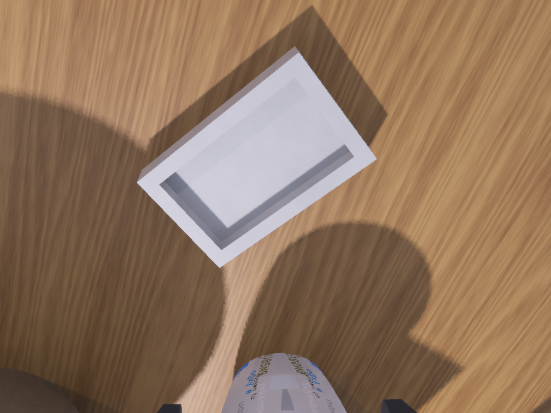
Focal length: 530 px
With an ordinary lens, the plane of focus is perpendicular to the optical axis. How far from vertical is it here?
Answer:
64°
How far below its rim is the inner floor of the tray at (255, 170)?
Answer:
0.010 m
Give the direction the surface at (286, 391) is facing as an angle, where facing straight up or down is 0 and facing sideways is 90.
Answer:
81°
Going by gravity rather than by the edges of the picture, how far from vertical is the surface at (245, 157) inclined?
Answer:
90°
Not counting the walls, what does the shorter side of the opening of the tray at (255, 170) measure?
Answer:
0.053 m
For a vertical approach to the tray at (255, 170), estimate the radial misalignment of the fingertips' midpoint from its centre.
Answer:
0.005 m
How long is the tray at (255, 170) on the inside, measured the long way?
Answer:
0.091 m
